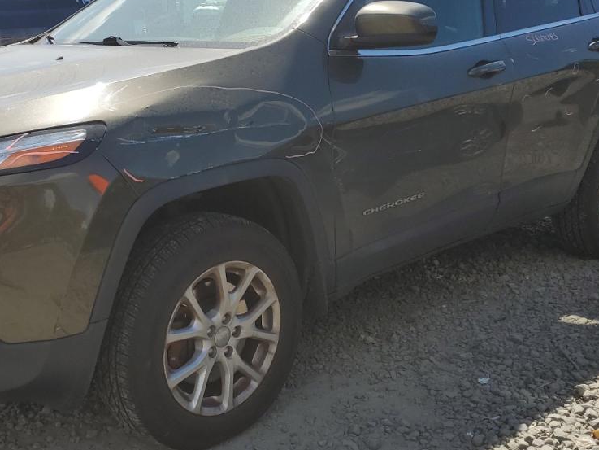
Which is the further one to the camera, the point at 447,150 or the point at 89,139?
the point at 447,150

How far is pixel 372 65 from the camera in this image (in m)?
3.06

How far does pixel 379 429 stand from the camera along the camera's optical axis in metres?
2.90

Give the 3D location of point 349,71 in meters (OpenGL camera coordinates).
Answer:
(0.18, 0.57, -2.97)

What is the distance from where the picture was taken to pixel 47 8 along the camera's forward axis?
6.56 m

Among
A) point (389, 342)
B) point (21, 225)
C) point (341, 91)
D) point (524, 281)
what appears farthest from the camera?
point (524, 281)

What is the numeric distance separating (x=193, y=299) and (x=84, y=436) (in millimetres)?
702

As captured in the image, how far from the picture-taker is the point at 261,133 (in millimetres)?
2635

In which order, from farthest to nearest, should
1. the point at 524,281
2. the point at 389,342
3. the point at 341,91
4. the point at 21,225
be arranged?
the point at 524,281, the point at 389,342, the point at 341,91, the point at 21,225

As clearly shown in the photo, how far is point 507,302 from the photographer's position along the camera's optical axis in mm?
4084

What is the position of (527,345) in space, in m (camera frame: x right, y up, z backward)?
(0.98, -0.52, -3.61)

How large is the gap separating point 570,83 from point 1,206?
3.01 m

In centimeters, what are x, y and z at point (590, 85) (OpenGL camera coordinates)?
(148, 71, -426)

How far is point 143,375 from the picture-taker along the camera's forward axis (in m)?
2.41

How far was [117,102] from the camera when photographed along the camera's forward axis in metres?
2.34

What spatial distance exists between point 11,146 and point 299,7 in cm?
131

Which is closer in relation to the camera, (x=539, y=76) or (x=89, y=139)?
(x=89, y=139)

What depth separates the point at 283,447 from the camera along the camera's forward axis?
2.75m

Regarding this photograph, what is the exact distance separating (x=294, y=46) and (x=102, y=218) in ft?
3.31

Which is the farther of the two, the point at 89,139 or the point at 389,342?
the point at 389,342

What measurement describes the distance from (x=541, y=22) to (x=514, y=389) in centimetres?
186

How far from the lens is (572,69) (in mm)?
4119

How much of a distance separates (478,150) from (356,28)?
932 millimetres
